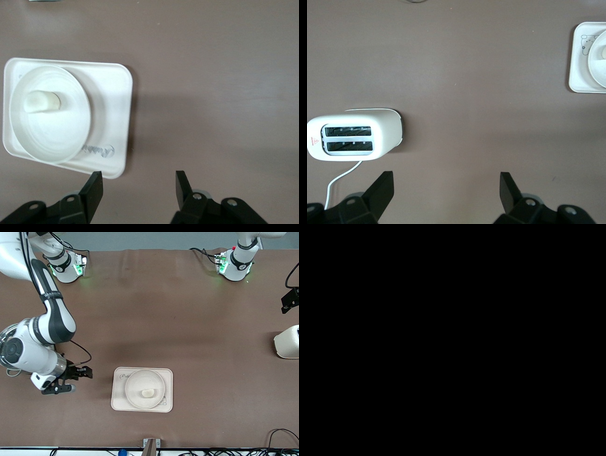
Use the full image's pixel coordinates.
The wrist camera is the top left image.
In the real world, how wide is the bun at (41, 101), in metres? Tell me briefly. In reality, the bun at (41, 101) is 0.040 metres wide.
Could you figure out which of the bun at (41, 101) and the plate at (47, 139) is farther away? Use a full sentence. Comparing the plate at (47, 139) and the bun at (41, 101), the more distant object is the plate.
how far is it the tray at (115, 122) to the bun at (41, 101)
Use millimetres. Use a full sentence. In the real scene, the tray at (115, 122) and the bun at (41, 101) are separated by 144 millimetres, point to point.
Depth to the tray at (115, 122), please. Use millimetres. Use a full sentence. Measured from the camera, the tray at (115, 122) is 350 millimetres away.
